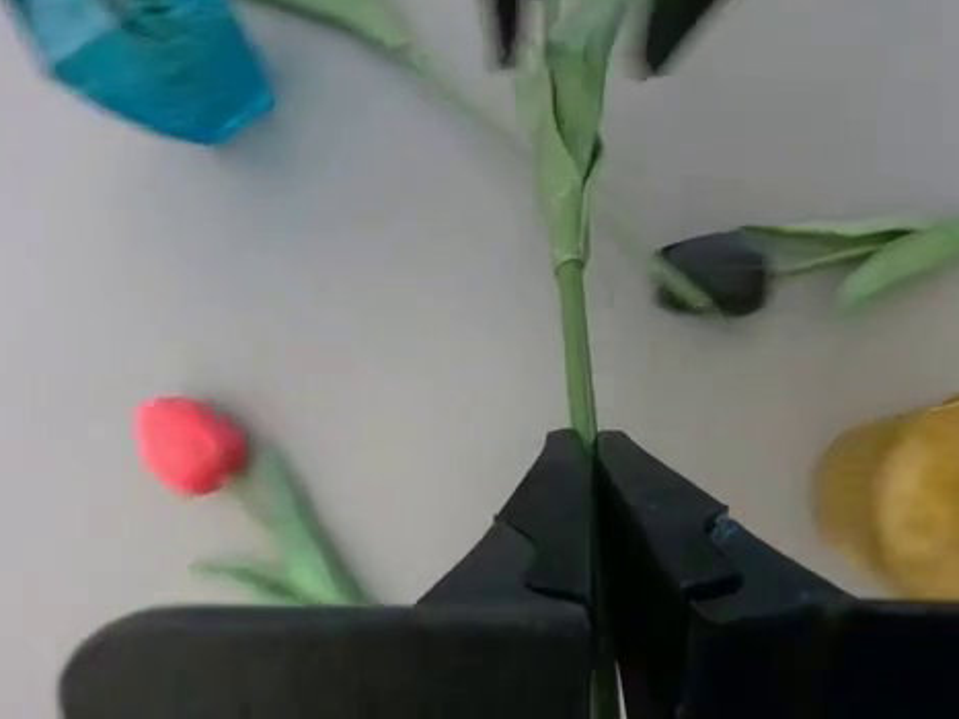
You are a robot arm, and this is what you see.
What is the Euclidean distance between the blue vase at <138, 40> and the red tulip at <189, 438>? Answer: 0.150m.
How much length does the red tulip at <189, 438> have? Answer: 0.046m.
